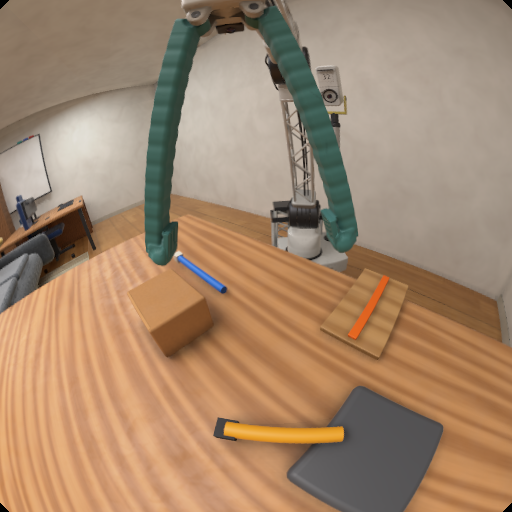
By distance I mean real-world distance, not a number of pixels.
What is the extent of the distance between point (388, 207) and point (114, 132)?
16.624ft

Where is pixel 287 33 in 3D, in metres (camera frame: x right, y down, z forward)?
(0.028, -0.199, 0.115)

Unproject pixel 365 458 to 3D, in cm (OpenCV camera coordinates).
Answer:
(14.6, 27.0, 16.6)

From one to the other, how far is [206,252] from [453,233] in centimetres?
196.8

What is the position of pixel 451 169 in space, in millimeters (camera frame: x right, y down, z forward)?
(1559, -690, 1100)

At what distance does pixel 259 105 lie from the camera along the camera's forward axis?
6.967 feet

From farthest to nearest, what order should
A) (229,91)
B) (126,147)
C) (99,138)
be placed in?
1. (126,147)
2. (99,138)
3. (229,91)

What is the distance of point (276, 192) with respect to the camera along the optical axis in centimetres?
260.2

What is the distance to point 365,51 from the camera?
106.0 centimetres

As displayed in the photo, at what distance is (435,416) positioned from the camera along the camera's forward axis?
0.198 m

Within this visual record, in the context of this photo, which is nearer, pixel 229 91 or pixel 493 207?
pixel 493 207

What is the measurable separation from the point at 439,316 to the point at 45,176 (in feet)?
17.323

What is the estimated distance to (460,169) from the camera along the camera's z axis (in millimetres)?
1038

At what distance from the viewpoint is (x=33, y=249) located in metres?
1.767

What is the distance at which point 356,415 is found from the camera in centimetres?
22.7

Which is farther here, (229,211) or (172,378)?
(229,211)

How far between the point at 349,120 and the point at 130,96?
457.7 centimetres

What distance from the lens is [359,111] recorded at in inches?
56.79

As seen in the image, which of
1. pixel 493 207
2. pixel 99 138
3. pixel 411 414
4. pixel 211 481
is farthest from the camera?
pixel 99 138

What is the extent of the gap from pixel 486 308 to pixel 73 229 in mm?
5868

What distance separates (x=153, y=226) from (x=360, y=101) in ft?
6.709

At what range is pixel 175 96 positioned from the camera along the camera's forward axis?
0.150 meters

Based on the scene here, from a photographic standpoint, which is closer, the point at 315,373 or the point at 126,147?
the point at 315,373
